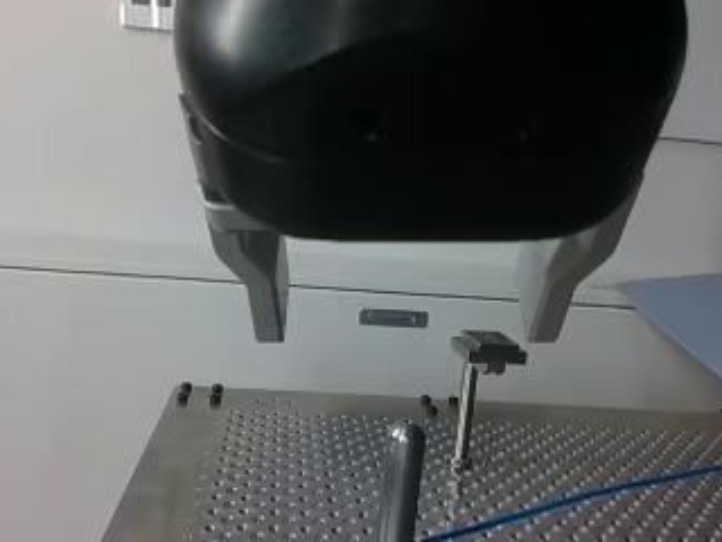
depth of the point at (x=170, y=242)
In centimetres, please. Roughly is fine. 125 centimetres.
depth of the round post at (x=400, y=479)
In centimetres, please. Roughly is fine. 20 centimetres.
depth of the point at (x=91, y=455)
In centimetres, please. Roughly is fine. 114 centimetres.
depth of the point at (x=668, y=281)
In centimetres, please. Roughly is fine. 127 centimetres.
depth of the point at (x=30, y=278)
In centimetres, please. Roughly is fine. 109 centimetres.
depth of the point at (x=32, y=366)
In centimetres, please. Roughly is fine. 111 centimetres.
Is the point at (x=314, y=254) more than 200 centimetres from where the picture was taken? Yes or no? No.
